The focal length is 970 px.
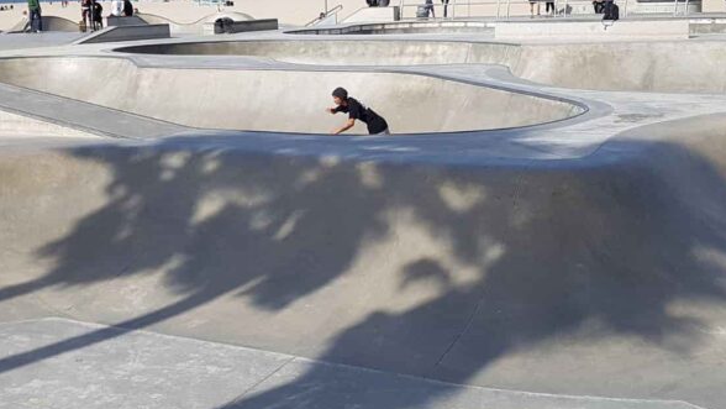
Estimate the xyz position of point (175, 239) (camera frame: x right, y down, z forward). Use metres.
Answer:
(-1.75, 0.32, 9.06)

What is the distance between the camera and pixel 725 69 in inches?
711

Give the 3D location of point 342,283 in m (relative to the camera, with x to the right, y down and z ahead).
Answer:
(-0.17, 0.66, 8.04)

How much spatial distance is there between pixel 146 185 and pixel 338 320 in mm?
3005

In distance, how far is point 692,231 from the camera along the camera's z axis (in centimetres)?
790

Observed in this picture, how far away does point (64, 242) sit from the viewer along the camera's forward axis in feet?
31.0

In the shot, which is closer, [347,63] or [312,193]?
[312,193]

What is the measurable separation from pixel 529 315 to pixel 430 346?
777mm

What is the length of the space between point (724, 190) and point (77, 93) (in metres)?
13.5

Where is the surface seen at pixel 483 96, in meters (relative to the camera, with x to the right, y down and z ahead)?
(1.80, -1.61, 14.42)

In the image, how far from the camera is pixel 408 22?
107 ft

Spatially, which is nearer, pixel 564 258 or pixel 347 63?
pixel 564 258

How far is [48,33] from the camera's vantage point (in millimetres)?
31255

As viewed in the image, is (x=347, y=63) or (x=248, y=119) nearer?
(x=248, y=119)

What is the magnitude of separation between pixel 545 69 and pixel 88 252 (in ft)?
42.2

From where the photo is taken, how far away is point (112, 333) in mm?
7956

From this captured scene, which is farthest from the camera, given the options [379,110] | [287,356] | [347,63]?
[347,63]

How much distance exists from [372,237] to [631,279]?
2166 millimetres

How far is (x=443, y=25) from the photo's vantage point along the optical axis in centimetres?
3140

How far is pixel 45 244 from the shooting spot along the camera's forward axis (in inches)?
374

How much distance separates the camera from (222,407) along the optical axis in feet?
21.2

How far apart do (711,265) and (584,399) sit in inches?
81.2

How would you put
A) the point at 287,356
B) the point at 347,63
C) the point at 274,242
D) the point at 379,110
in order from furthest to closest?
the point at 347,63
the point at 379,110
the point at 274,242
the point at 287,356
